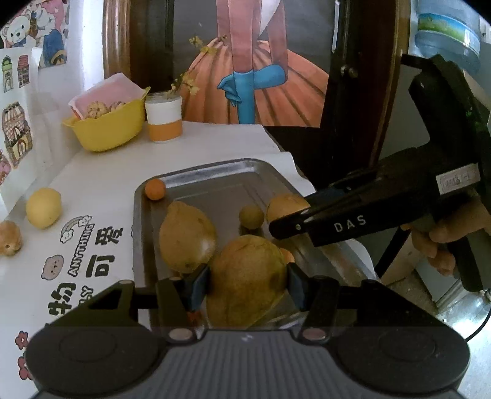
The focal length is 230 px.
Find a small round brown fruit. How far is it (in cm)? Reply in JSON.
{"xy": [251, 215], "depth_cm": 24.6}
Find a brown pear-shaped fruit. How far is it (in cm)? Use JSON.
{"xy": [188, 234], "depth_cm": 18.7}
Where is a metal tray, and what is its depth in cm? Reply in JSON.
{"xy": [218, 189], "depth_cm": 31.9}
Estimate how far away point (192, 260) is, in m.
0.182
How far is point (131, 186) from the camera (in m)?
0.324
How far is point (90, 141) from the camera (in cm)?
38.2
